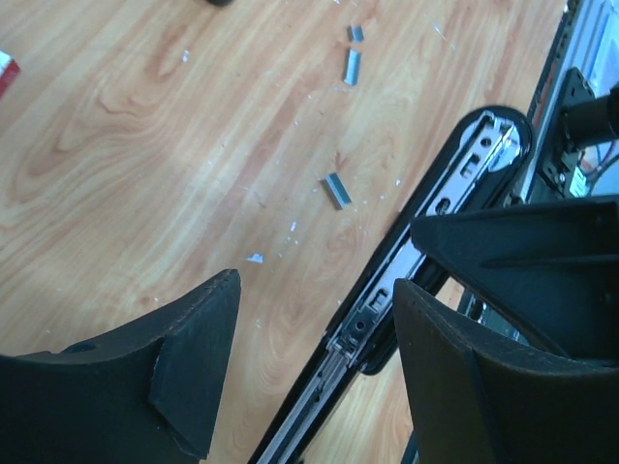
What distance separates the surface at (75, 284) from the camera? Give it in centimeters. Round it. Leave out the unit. 24
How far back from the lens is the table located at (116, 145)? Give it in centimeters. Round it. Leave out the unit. 25
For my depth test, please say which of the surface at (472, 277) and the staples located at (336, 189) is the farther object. staples located at (336, 189)
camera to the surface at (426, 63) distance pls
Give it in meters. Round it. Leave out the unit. 0.41
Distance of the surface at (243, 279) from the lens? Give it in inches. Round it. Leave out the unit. 11
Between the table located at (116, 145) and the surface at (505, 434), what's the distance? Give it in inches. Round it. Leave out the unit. 11
